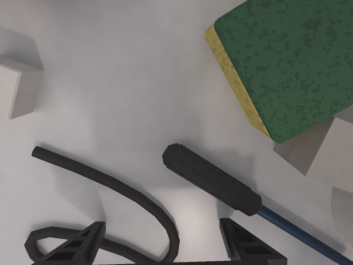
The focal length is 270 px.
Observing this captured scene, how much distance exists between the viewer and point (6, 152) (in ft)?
0.482

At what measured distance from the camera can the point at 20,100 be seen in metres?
0.124

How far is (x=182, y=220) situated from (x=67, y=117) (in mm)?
87

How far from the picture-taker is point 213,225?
0.527 ft

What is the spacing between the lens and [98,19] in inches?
5.20

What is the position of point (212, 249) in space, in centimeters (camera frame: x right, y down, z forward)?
(2.2, 7.2, 16.5)

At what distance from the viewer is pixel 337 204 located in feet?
0.502

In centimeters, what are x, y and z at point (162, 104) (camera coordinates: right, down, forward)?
(-0.8, -1.5, 14.3)

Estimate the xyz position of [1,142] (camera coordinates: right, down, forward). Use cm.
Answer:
(-9.5, 0.6, 14.6)

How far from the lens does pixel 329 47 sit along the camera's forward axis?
0.102 m

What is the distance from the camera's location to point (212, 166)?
0.467 feet

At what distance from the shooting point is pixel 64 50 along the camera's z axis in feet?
0.443

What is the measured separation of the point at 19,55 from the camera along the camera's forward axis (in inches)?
5.32
